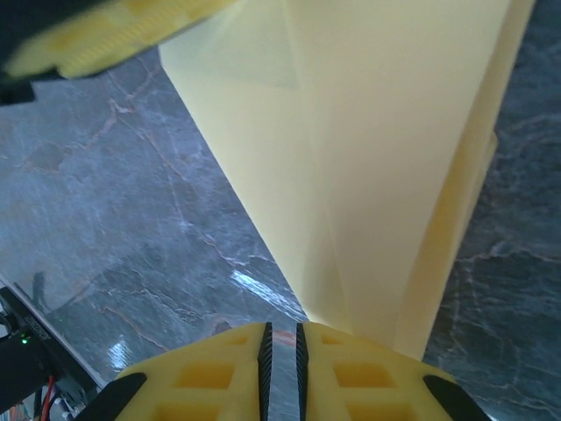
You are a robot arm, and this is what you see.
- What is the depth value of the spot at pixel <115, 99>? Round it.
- about 13 cm
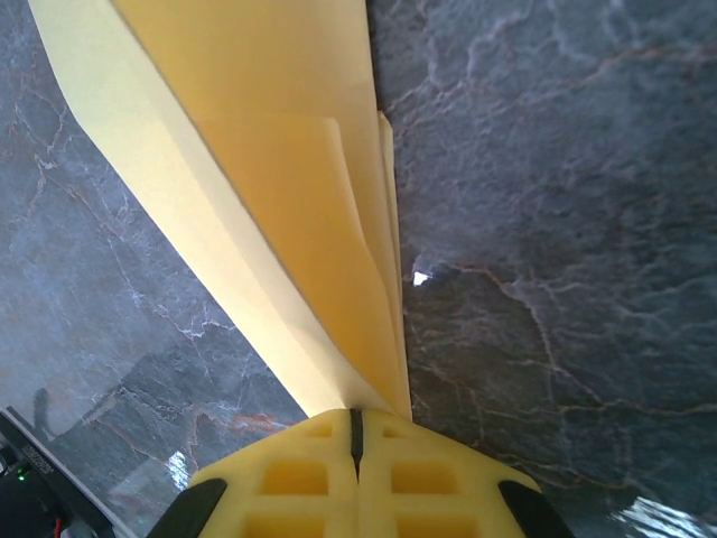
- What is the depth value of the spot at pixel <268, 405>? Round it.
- about 11 cm
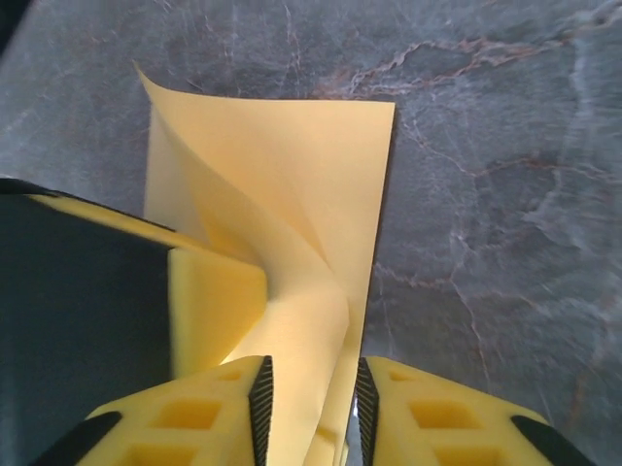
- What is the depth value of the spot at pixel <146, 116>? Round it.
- about 14 cm
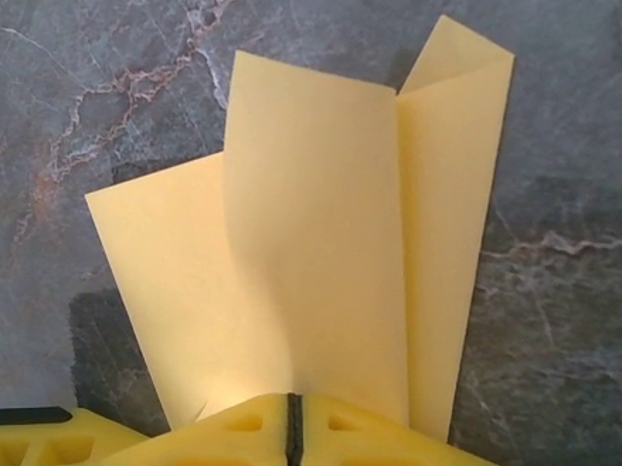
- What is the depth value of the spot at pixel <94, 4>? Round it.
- about 10 cm
